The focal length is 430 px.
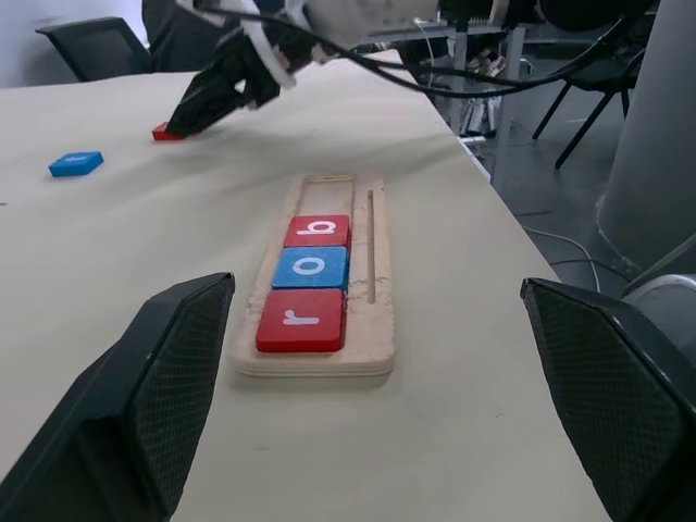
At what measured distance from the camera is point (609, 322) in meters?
0.071

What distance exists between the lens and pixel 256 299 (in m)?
0.183

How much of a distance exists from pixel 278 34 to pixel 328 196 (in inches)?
5.99

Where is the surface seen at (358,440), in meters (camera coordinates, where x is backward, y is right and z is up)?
(-0.133, 0.003, -0.055)

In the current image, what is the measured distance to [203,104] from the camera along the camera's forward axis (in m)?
0.364

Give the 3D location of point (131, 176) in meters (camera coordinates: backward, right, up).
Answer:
(-0.329, -0.170, 0.069)

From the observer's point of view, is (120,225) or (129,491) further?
(120,225)

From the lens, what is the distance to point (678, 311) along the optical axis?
1.071 feet

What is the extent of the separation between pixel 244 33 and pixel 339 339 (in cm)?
28.2

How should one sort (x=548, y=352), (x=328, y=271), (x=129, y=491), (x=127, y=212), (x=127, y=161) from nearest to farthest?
(x=129, y=491), (x=548, y=352), (x=328, y=271), (x=127, y=212), (x=127, y=161)

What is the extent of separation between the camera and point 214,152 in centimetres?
35.4

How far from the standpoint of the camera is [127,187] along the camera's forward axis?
312 mm

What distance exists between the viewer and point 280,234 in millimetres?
229

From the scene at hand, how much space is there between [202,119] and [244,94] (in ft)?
0.149

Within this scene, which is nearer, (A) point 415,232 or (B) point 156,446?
(B) point 156,446

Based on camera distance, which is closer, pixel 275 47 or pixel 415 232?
pixel 415 232

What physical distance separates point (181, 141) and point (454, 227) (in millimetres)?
275

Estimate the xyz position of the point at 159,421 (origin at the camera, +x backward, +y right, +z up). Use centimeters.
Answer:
(-6.4, -2.8, -2.4)

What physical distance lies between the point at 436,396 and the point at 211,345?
86mm

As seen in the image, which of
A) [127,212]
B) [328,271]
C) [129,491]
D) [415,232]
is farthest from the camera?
[127,212]

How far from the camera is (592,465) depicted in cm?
7.5

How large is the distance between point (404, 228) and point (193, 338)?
0.173 metres

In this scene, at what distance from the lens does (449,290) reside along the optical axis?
7.47 inches
